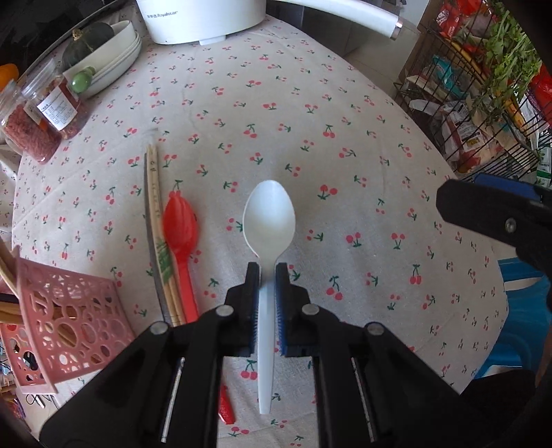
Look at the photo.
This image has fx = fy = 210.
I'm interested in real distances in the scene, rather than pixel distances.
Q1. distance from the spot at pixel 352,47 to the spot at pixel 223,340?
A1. 106.7cm

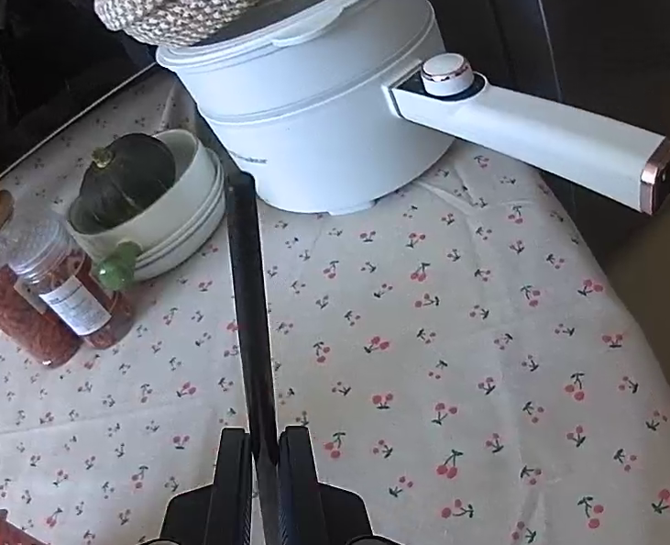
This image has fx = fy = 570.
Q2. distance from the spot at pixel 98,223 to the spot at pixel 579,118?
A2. 42.5cm

